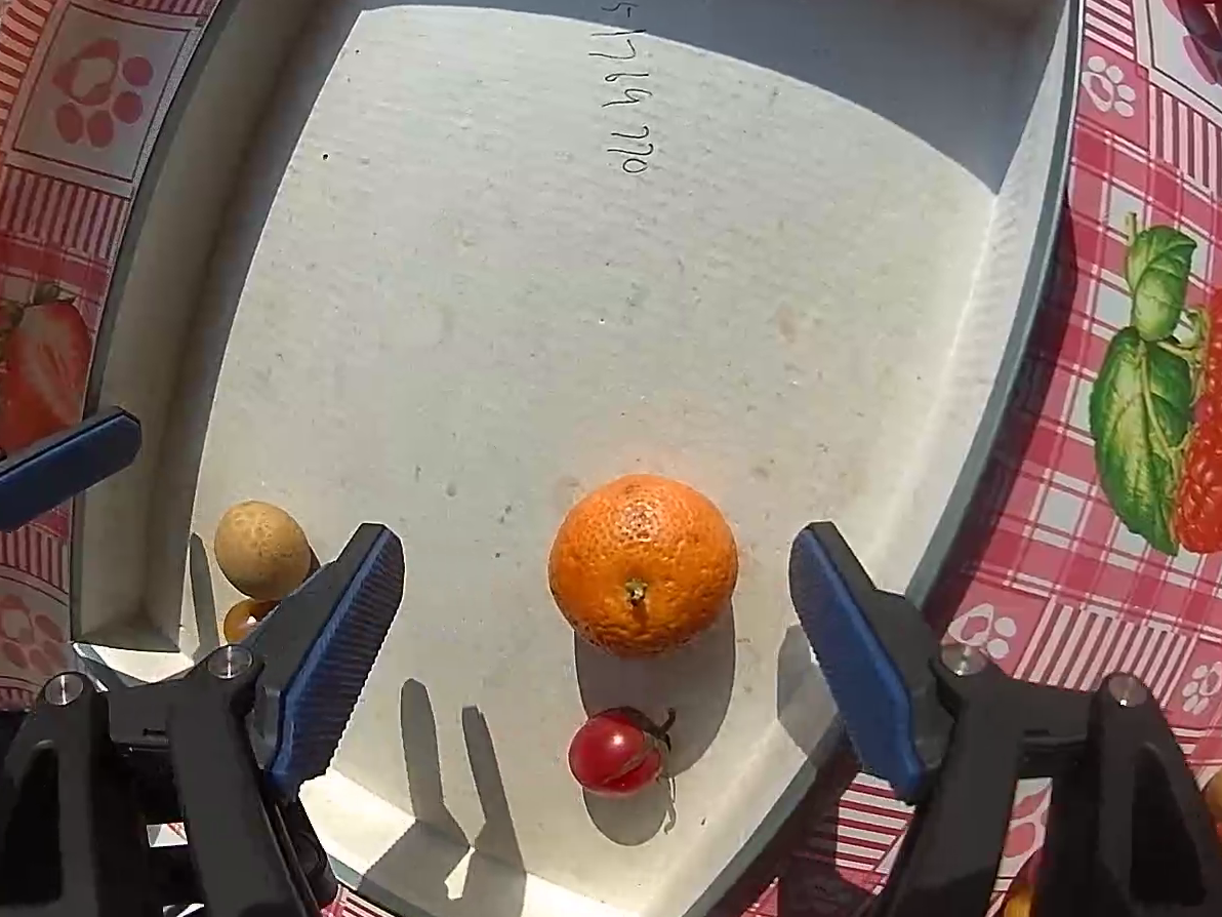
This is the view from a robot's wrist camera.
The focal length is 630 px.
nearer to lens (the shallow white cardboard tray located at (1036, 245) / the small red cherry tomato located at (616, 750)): The shallow white cardboard tray
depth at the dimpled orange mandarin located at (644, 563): 10.8 cm
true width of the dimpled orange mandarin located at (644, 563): 3.6 cm
